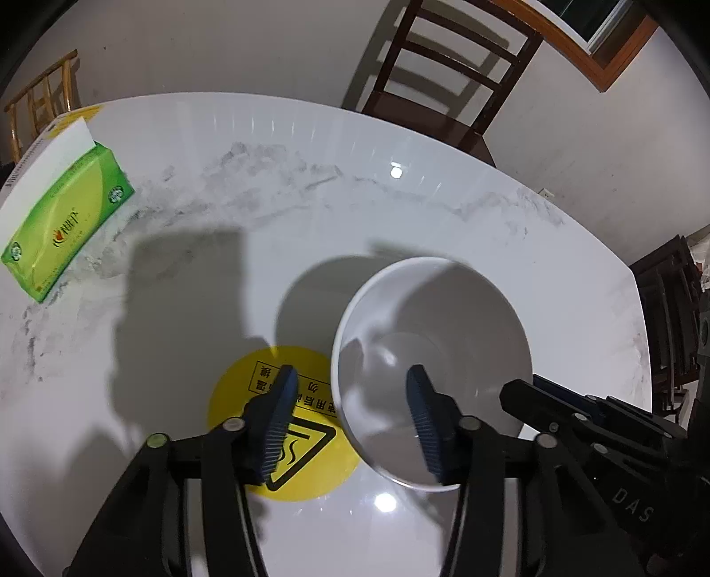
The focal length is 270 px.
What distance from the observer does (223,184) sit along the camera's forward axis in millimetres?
192

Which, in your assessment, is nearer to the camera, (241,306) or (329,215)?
(241,306)

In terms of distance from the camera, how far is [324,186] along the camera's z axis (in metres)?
0.214

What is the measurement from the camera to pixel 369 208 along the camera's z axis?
0.217m

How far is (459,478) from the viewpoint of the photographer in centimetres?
6.0

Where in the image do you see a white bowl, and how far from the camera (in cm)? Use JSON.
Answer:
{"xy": [437, 337], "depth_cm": 17.1}

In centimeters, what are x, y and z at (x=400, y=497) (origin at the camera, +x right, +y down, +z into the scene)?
(3.0, 12.9, 14.4)

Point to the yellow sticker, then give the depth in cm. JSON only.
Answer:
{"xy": [325, 466], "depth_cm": 14.2}

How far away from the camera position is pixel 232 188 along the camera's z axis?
192 millimetres

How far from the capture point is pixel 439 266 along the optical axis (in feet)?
0.449

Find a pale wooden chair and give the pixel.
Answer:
(40, 102)

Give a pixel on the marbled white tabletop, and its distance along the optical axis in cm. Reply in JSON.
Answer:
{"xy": [177, 266], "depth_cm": 16.1}

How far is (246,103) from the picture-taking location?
9.34 inches

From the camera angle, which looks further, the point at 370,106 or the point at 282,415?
the point at 370,106

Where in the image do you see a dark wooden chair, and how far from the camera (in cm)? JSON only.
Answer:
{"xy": [448, 75], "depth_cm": 58.0}

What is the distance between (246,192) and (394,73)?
75.7 cm

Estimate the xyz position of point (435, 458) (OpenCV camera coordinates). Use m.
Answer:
(0.025, 0.047, 0.070)

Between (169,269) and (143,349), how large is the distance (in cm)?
5.9

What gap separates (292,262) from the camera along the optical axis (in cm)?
18.4

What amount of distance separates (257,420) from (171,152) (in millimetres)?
260

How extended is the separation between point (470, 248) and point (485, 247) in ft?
0.072

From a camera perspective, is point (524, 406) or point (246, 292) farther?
point (246, 292)
